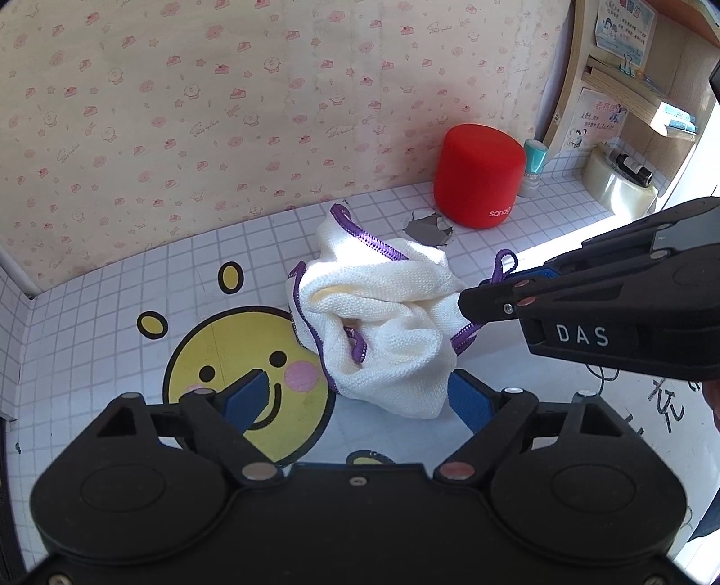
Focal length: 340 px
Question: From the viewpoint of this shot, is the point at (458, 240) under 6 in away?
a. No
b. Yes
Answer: a.

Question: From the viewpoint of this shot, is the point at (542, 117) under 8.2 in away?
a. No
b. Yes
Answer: a.

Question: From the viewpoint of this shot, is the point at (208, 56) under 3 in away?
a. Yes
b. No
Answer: b.

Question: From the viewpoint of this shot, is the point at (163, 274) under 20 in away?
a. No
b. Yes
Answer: b.

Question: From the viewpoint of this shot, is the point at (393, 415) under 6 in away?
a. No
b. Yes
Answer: a.

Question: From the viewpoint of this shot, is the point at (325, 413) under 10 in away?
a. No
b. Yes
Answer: b.

